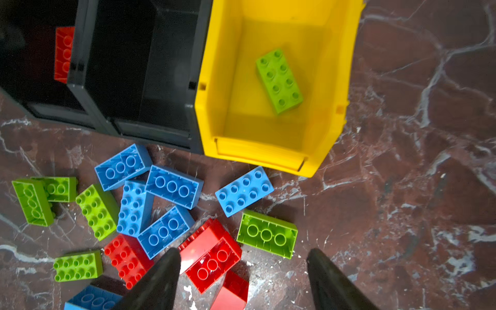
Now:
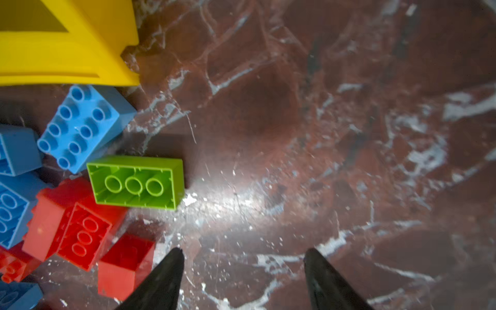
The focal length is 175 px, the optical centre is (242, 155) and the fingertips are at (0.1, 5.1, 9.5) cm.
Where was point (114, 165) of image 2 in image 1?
[261, 218]
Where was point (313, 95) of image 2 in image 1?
[385, 205]
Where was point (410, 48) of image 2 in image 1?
[444, 194]
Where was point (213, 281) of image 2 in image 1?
out of view
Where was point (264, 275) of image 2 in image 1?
out of view
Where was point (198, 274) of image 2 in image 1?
out of view
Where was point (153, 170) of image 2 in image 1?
[285, 228]
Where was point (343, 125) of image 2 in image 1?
[404, 228]
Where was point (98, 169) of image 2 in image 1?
[248, 218]
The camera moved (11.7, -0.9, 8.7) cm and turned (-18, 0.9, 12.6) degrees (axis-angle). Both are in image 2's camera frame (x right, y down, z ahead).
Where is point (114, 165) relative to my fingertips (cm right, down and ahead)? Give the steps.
Same point in image 1: (261, 218)
Lens distortion: small
Without the rotation = (261, 218) rotated by (18, -0.9, -12.6) degrees = (264, 156)
Disparity in x = 264 - 114 = 150 px
Pixels from centre = 264 - 242 = 22 px
Depth = (focal length × move right - pixels from centre × move ahead) / disparity = (175 × 11.7 - 22 × 8.7) / 150 = (2047.5 - 191.4) / 150 = 1856.1 / 150 = 12.4 cm
Right of the camera = (x - centre x) × depth / focal length = (114 - 242) × 12.4 / 175 = -9.1 cm
Down from the camera = (y - centre y) × depth / focal length = (165 - 155) × 12.4 / 175 = 0.7 cm
Offset = (right, down, depth) - fingertips = (-9.1, 0.7, 12.4) - (0.1, 5.1, 9.5) = (-9.2, -4.4, 2.9) cm
Would closing now pinch that exact spot? no
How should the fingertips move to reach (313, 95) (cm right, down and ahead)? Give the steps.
Same point in image 1: (385, 205)
Lens distortion: small
Without the rotation = (385, 205) rotated by (18, -0.9, -12.6) degrees = (380, 118)
Disparity in x = 380 - 313 = 67 px
Pixels from centre = 380 - 242 = 138 px
Depth = (focal length × move right - pixels from centre × move ahead) / disparity = (175 × 11.7 - 138 × 8.7) / 67 = (2047.5 - 1200.6) / 67 = 846.9 / 67 = 12.6 cm
Right of the camera ≈ 5.2 cm
Down from the camera ≈ -4.1 cm
Offset = (right, down, depth) - fingertips = (5.2, -4.1, 12.6) - (0.1, 5.1, 9.5) = (5.1, -9.2, 3.1) cm
Would closing now pinch that exact spot? no
